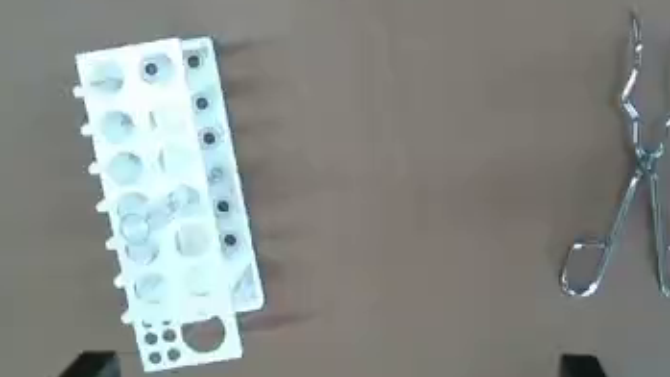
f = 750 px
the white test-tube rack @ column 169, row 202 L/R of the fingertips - Left.
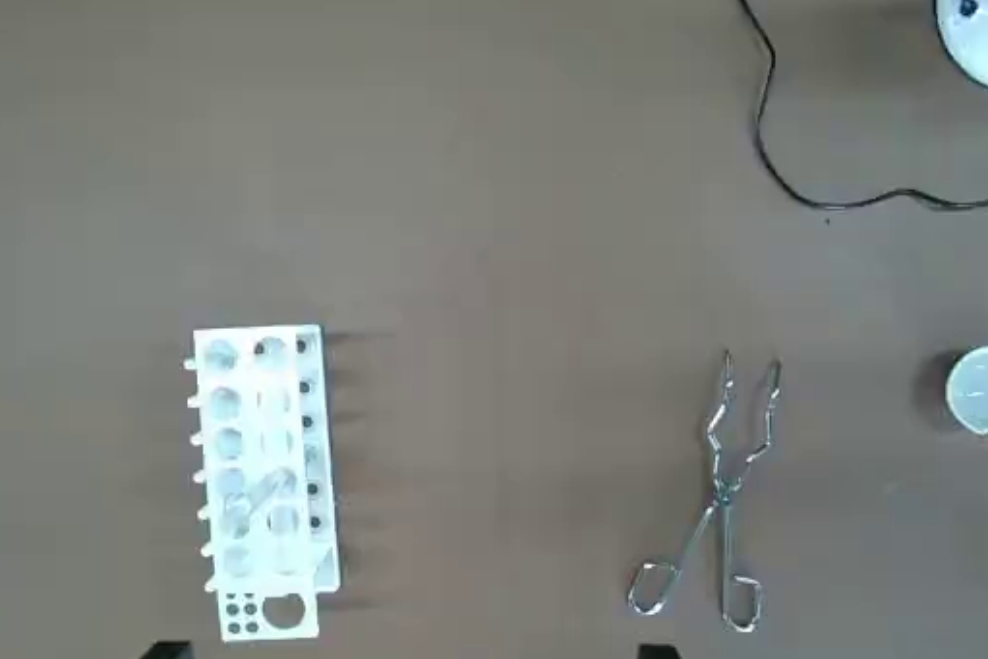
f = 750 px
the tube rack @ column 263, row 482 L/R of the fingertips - Left.
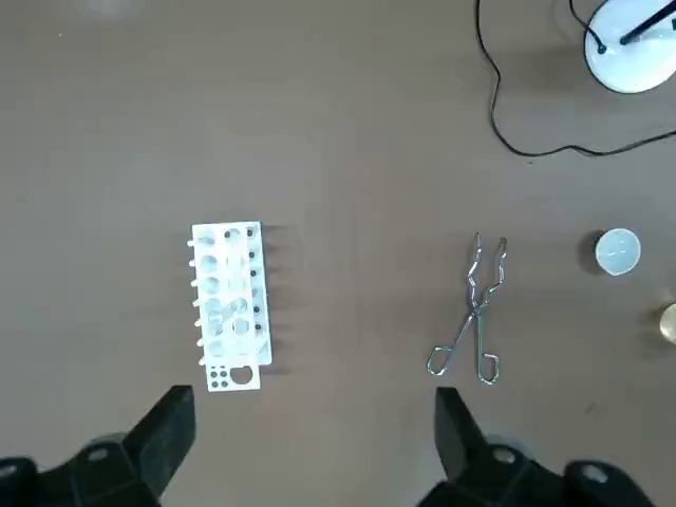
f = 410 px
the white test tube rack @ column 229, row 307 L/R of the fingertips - Left.
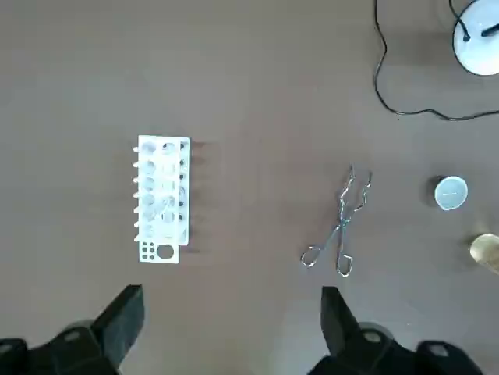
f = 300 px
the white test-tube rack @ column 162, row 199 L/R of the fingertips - Left.
